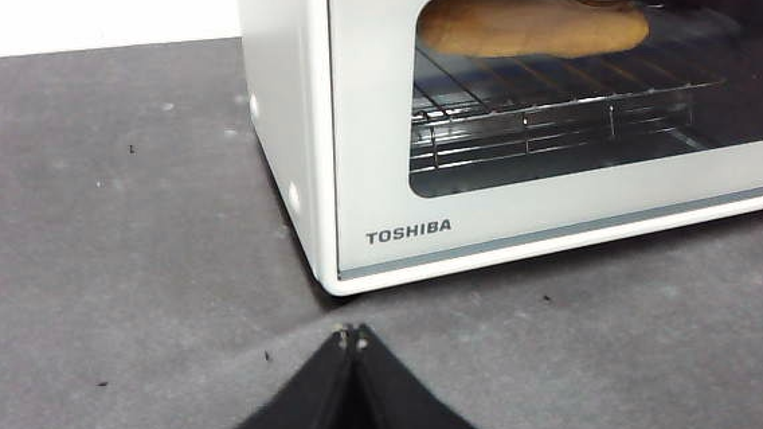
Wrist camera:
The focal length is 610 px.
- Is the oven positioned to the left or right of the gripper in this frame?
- Right
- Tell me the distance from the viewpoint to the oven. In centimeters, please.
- 40.4 cm
